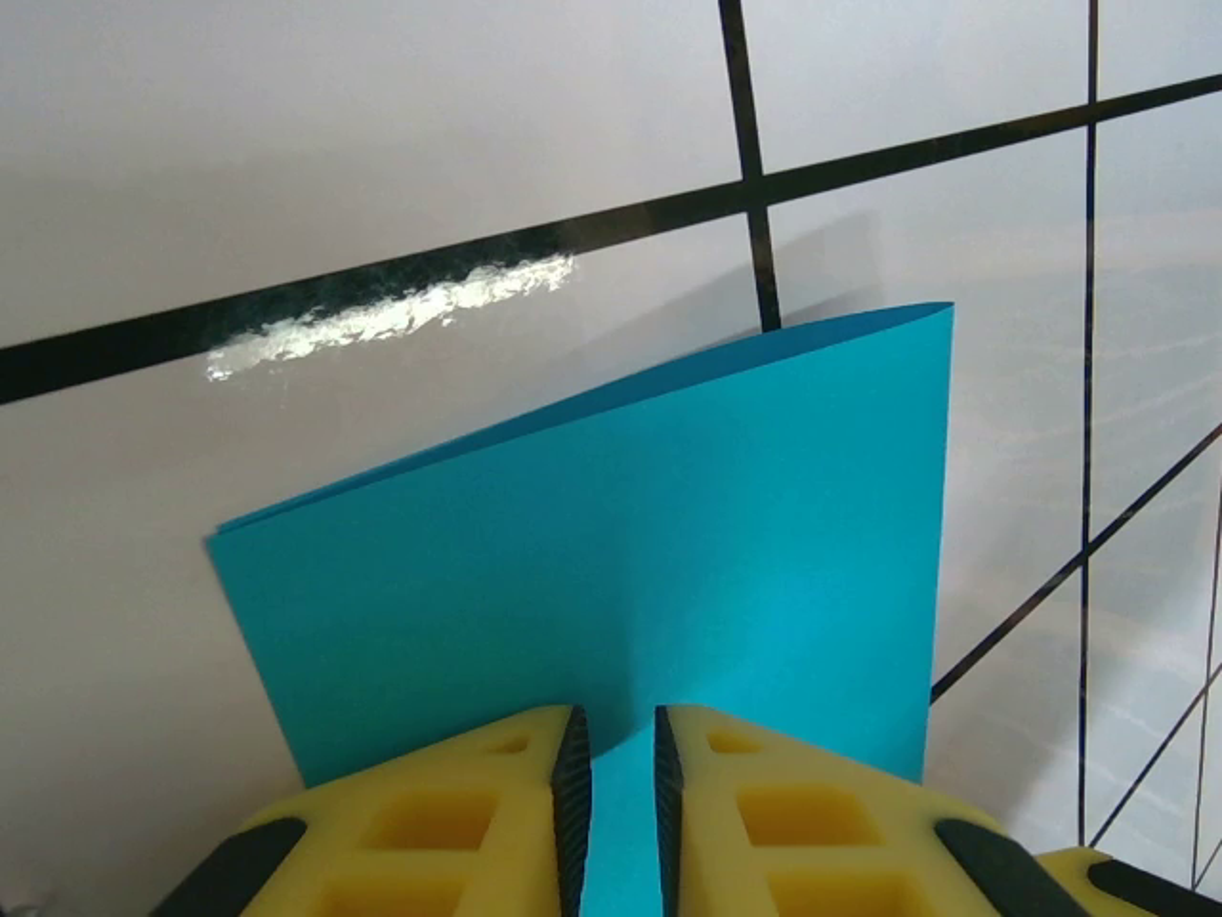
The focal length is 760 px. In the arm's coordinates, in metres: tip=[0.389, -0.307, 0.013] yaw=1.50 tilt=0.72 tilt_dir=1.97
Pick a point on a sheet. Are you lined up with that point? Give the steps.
Sheet: at (631, 516)
Going straight down, the gripper lands at: (615, 736)
Offset right in the picture ≈ 0.000 m
Offset up in the picture ≈ 0.028 m
Picture right, in the arm's axes = (cos(yaw), sin(yaw)) = (cos(1.50), sin(1.50)) = (0.071, 0.997)
Picture up, in the arm's axes = (-sin(yaw), cos(yaw)) = (-0.997, 0.071)
Move = offset right · picture right + offset up · picture up = 0.000 · (0.071, 0.997) + 0.028 · (-0.997, 0.071) = (-0.028, 0.002) m
Target = tip + move = (0.389, -0.307) + (-0.028, 0.002) = (0.361, -0.305) m
Length of the move = √((-0.028)² + 0.002²) = 0.028 m
Lined up (within 0.02 m)? 0.028 ≥ 0.02, so no
